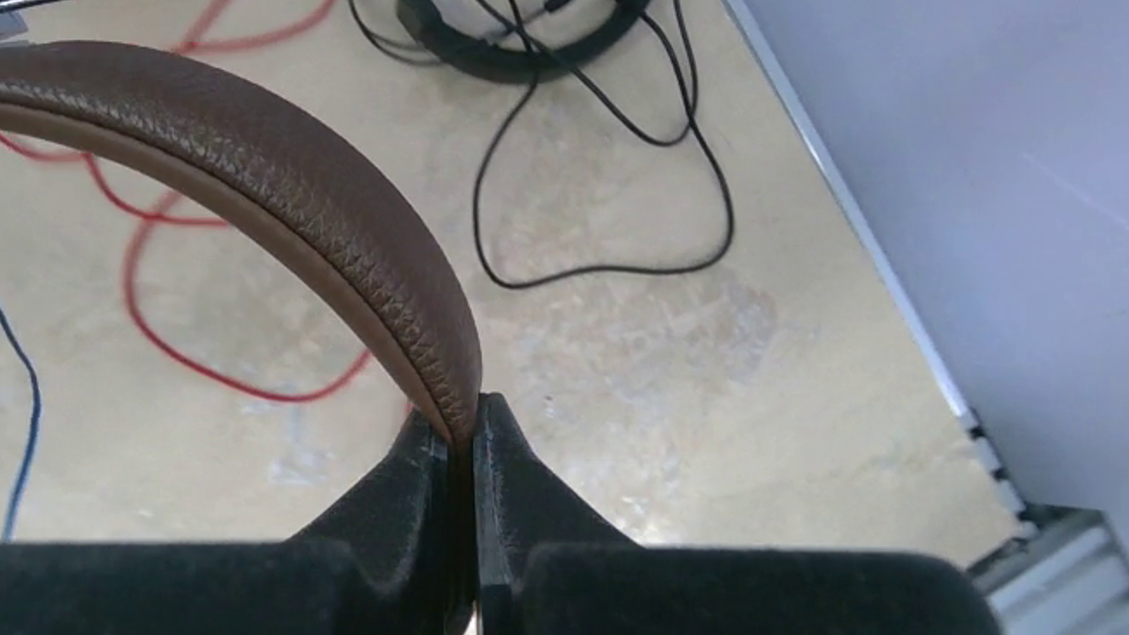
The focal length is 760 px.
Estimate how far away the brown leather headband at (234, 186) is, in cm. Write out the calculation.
Real size ≈ 7.7 cm
Endpoints: (23, 47), (479, 348)
Apparent size = sqrt((479 - 23)^2 + (348 - 47)^2) = 546 px
Depth = focal length * real size / apparent size = 760 * 7.7 / 546 = 10.7 cm
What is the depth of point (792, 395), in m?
0.441
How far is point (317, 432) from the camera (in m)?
0.408
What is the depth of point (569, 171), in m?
0.438
